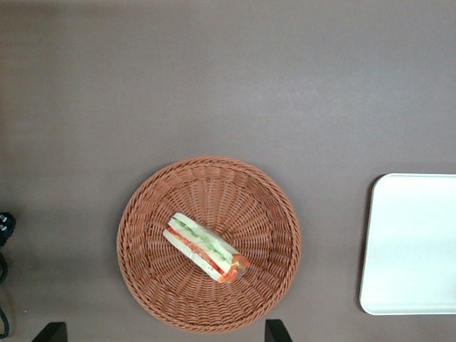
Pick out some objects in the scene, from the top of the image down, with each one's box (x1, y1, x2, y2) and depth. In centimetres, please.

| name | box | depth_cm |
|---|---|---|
| brown wicker basket | [117, 157, 300, 332] | 57.0 |
| wrapped sandwich | [163, 212, 250, 283] | 48.1 |

